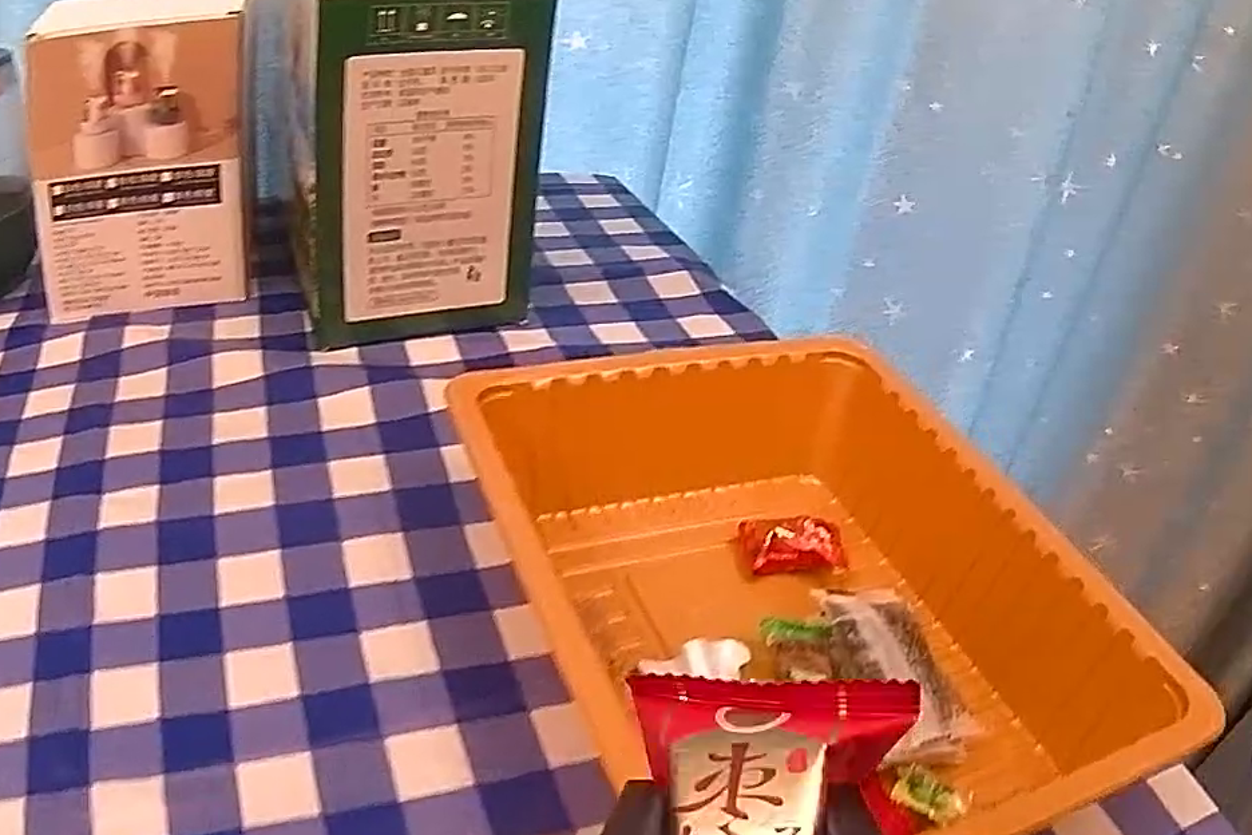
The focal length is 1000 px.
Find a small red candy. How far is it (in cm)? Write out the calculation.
Location: (777, 545)
Opposite edges: (741, 548), (841, 541)
Apparent span = √((841 − 741)² + (548 − 541)²) = 100 px
True span ≈ 4.5 cm
Distance from the camera = focal length × true span ÷ apparent span = 1000 × 4.5 ÷ 100 = 45.0 cm
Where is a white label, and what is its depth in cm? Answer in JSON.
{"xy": [428, 122], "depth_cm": 46.0}
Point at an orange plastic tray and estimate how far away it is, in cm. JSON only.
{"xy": [622, 473], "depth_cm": 45.5}
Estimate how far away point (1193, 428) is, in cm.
115.9
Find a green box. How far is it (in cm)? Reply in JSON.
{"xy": [413, 50], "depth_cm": 42.9}
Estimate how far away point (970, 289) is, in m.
0.941
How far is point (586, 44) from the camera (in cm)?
72.1
